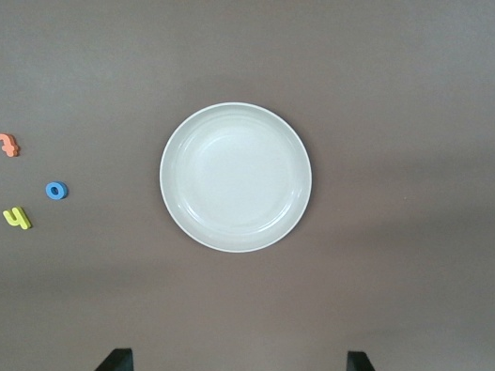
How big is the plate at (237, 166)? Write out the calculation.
True span ≈ 19.8 cm
Opposite edges: (160, 177), (311, 177)
Span in the image = 311 − 160 = 151 px
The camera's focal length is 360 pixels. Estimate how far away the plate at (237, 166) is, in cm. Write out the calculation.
Depth = focal length × true span / span in the image = 360 × 19.8 / 151 = 47.2 cm
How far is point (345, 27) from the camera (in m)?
0.437
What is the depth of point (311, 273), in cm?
54.3
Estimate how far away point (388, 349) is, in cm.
58.7
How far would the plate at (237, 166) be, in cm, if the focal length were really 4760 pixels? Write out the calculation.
Depth = focal length × true span / span in the image = 4760 × 19.8 / 151 = 624.2 cm
